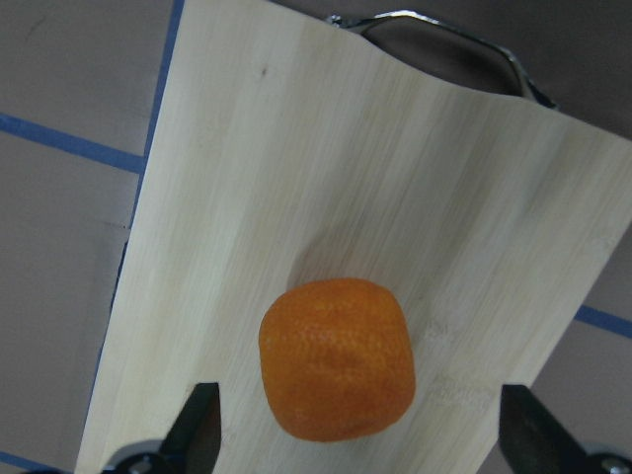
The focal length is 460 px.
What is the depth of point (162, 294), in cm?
25.7
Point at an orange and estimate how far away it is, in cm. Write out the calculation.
Pixel: (339, 369)
Edge pixels: (326, 281), (347, 438)
Apparent span = √((347 - 326)² + (438 - 281)²) = 158 px
Real span ≈ 7.0 cm
Distance = focal length × real span / apparent span = 460 × 7.0 / 158 = 20.4 cm
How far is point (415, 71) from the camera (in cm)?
21.5
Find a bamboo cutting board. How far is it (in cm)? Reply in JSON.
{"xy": [312, 158], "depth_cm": 22.8}
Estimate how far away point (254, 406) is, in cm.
27.9
